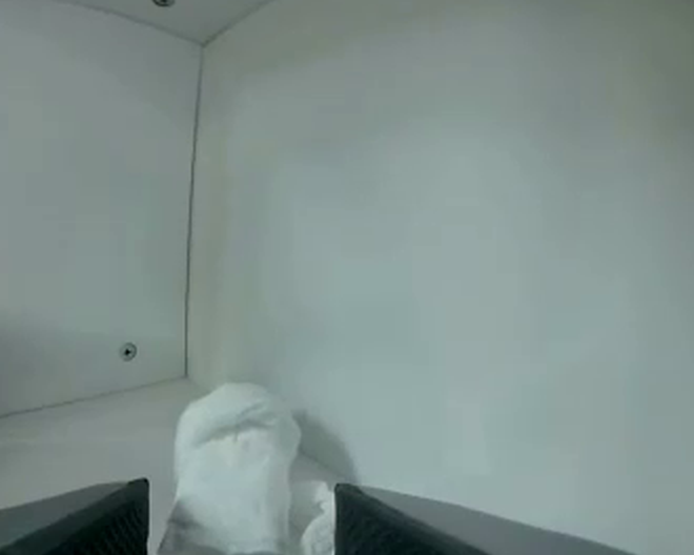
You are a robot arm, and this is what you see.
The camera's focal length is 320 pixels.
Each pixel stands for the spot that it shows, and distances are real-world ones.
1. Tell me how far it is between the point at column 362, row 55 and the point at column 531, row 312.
~14.6 cm.
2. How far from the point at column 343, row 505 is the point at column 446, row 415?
~7.3 cm.
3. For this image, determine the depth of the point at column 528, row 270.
~12.6 cm.
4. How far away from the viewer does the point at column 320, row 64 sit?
~17.6 cm.
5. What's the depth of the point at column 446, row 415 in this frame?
~14.0 cm.
